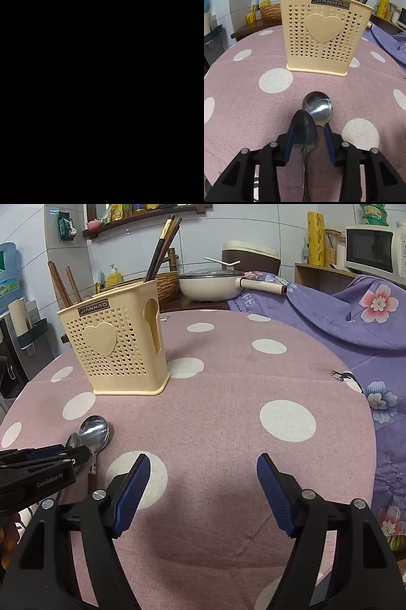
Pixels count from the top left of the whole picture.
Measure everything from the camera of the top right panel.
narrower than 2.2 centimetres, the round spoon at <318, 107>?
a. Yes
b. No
b.
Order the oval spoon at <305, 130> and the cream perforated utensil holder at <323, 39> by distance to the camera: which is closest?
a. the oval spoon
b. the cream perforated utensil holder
a.
